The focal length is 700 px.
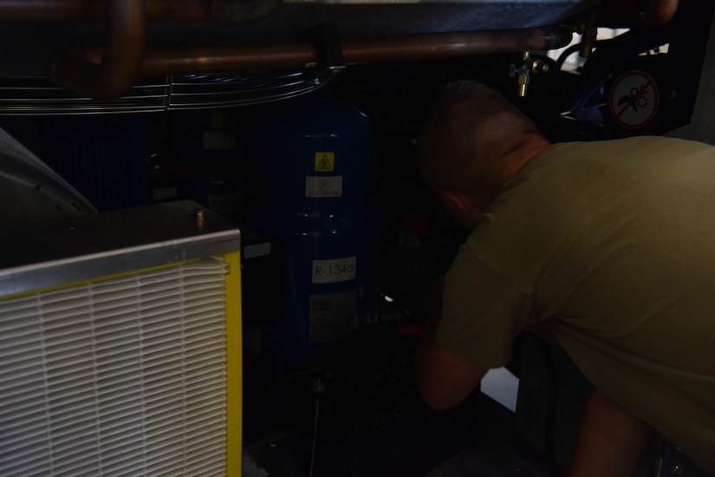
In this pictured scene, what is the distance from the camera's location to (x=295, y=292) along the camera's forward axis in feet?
4.66

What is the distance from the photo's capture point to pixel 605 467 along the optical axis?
111cm

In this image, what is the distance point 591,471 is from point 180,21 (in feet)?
2.95

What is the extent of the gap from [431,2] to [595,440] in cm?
71

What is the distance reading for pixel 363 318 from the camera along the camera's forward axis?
1510 mm

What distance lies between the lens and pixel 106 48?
1.99ft

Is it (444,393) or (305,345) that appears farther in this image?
(305,345)

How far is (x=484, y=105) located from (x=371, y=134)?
321 mm

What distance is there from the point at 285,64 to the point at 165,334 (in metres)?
0.35

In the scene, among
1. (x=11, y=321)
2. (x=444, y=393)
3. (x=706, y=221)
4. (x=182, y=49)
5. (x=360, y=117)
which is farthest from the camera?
(x=360, y=117)

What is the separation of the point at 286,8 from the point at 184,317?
0.35 metres

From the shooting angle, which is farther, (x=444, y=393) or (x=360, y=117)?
(x=360, y=117)

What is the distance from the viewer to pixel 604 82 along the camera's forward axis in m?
1.48

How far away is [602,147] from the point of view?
1021mm

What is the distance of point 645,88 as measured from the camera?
1333 millimetres

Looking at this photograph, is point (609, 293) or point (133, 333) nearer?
point (133, 333)

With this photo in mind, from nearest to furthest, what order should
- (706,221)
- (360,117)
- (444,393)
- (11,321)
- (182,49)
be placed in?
(11,321) → (182,49) → (706,221) → (444,393) → (360,117)

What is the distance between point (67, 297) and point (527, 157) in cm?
75

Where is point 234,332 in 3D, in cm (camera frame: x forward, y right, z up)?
(70, -12, -9)

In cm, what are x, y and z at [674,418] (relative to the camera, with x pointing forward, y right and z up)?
(95, 43, -24)

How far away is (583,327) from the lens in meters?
0.98

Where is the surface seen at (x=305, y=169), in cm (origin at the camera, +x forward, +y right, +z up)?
(137, -10, 13)

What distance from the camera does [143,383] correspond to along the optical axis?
651mm
